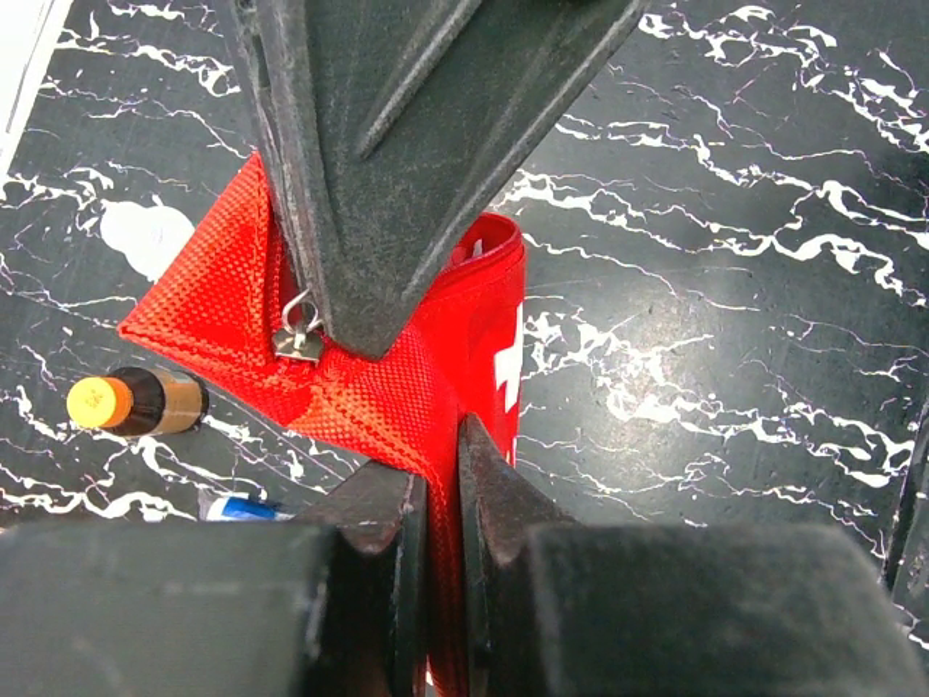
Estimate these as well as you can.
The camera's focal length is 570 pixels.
Query: The red fabric and the brown bottle: which one is nearer to the camera? Use a full sentence.
Result: Of the red fabric and the brown bottle, the one in front from the camera's view is the red fabric.
Query: Quick check: width of the brown bottle? Use a full sentence.
Result: The brown bottle has a width of 4.2 centimeters.
